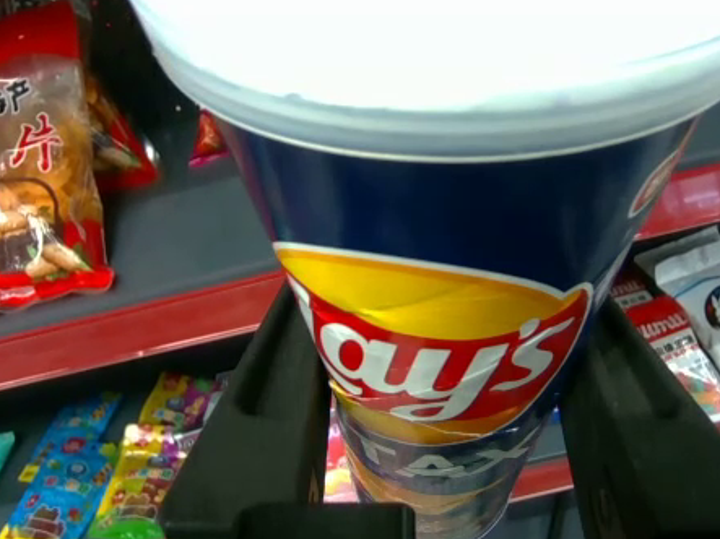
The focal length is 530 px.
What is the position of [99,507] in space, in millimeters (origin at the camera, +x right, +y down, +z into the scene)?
(-343, 318, 724)

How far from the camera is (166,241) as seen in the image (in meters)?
0.441

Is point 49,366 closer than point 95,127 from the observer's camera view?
Yes

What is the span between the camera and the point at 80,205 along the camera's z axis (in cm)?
44.3

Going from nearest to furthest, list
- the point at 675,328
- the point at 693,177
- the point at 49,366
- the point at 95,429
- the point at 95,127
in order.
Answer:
the point at 693,177
the point at 49,366
the point at 95,127
the point at 675,328
the point at 95,429

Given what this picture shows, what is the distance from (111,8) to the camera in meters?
0.543

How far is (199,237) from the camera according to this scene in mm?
432

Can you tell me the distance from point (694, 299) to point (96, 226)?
2.288 ft

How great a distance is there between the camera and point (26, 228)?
417mm

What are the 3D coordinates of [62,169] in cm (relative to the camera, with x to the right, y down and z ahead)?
(-23.5, -7.9, 44.0)

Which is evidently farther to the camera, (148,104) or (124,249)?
(148,104)

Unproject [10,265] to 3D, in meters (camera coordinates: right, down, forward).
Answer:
(-0.262, -0.003, 0.419)

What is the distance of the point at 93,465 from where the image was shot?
77.8cm

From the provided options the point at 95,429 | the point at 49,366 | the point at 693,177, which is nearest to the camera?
the point at 693,177

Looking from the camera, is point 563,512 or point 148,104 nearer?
point 148,104

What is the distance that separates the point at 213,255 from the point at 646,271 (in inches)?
23.61

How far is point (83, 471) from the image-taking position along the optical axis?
30.33 inches

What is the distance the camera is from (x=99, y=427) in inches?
32.53

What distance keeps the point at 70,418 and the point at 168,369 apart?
0.158 m

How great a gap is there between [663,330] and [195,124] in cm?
61.1

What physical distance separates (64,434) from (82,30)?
603mm

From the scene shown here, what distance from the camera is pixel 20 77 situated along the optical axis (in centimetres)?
45.7

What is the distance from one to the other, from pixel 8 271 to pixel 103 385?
0.531 metres
